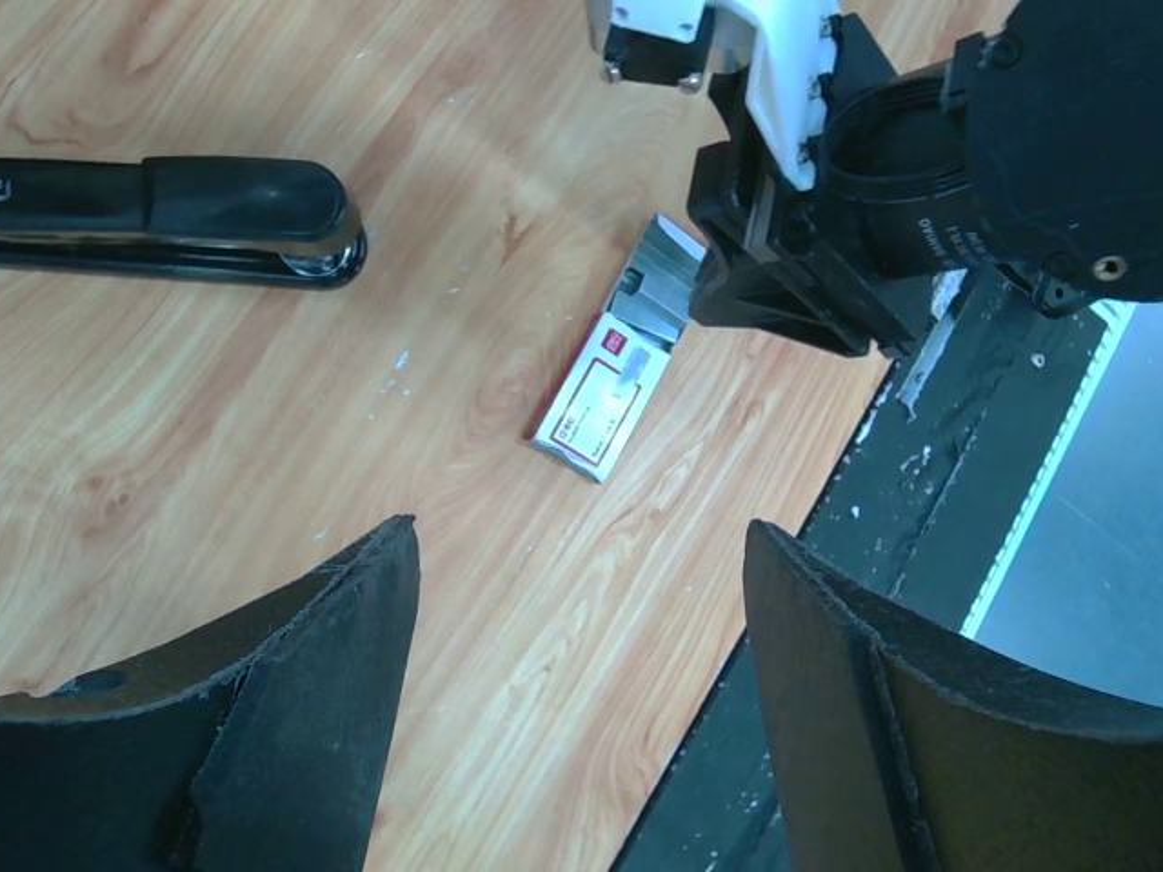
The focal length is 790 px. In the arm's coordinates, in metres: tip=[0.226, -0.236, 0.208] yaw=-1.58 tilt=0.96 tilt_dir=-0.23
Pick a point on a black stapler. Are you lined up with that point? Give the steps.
Black stapler: at (200, 218)
Spot straight below the gripper: (437, 495)
Gap right in the picture ≈ -0.087 m
Gap up in the picture ≈ 0.091 m
Picture right, in the arm's axes = (cos(yaw), sin(yaw)) = (cos(-1.58), sin(-1.58)) = (-0.009, -1.000)
Picture up, in the arm's axes = (-sin(yaw), cos(yaw)) = (1.000, -0.009)
Move = gap right × picture right + gap up × picture up = -0.087 × (-0.009, -1.000) + 0.091 × (1.000, -0.009) = (0.092, 0.086) m
Target = tip + move = (0.226, -0.236) + (0.092, 0.086) = (0.318, -0.150) m
Length of the move = √(0.092² + 0.086²) = 0.126 m
Lined up (within 0.02 m)? 0.126 ≥ 0.02, so no
